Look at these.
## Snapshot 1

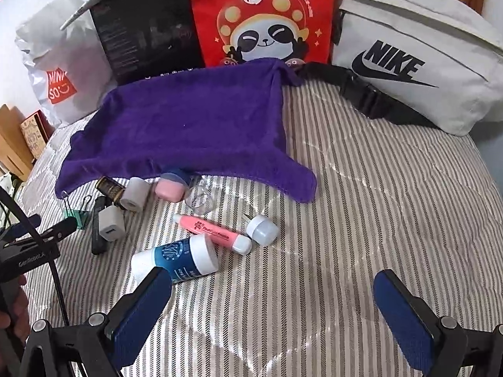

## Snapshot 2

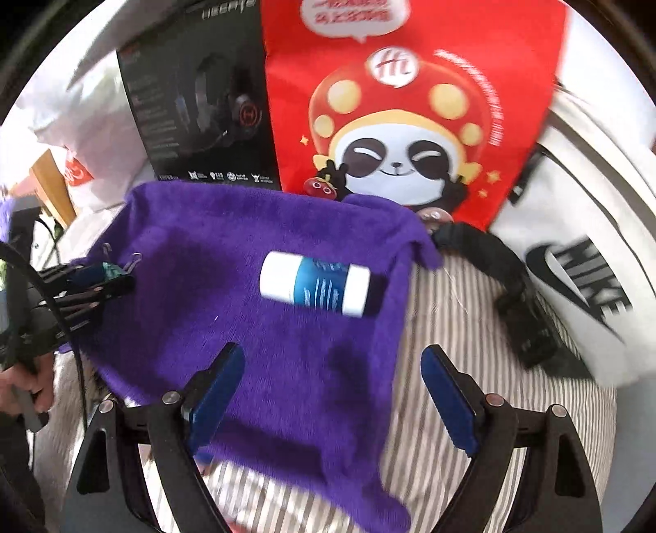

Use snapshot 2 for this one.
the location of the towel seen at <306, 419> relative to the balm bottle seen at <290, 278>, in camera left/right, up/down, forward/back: 1.1 centimeters right, 9.8 centimeters down and 2.0 centimeters back
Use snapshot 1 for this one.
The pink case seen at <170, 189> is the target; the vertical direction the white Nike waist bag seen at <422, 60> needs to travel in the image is down.
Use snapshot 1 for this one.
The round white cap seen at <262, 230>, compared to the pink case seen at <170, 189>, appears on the right side in the image.
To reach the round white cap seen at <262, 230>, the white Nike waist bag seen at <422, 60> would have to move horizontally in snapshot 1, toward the left.
